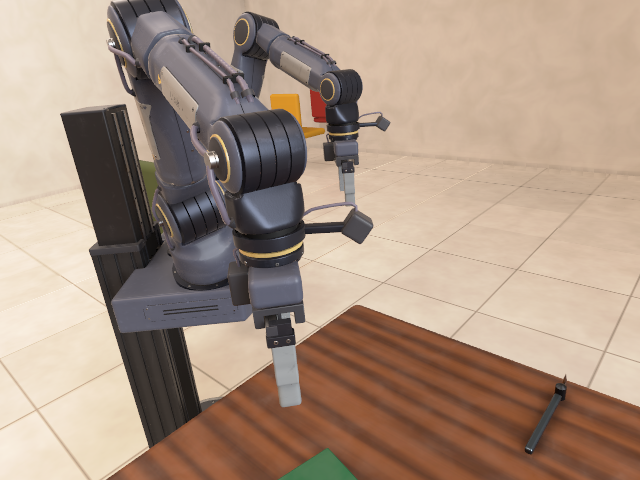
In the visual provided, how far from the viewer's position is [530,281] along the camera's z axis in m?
2.636

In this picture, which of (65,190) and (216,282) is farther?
(65,190)

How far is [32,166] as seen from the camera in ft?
17.670

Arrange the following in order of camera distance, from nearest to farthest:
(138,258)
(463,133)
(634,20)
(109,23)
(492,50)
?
(109,23) < (138,258) < (634,20) < (492,50) < (463,133)

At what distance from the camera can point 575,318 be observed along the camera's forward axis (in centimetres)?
225.3

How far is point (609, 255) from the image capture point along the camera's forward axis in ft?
9.393

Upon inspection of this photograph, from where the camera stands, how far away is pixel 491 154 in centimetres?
527.3

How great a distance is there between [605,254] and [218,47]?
6.177m

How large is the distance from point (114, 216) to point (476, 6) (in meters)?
5.083

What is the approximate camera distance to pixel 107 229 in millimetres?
996

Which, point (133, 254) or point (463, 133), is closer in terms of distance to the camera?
point (133, 254)

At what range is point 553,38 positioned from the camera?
4.461 m

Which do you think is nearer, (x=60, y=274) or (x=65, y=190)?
(x=60, y=274)

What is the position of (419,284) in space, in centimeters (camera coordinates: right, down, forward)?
(61.0, 27.3, 271.1)

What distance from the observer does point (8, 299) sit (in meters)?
2.974

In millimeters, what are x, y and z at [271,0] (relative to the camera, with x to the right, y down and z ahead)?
(-738, -3646, 6733)

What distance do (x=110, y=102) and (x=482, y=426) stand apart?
6.426 m

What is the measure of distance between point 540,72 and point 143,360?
193.98 inches

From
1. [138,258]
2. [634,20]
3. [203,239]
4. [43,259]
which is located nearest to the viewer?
[203,239]

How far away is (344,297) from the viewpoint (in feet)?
8.654

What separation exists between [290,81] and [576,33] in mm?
4052

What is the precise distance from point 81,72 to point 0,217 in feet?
6.774

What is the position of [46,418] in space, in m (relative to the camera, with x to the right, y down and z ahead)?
(-1.170, 0.763, 1.891)
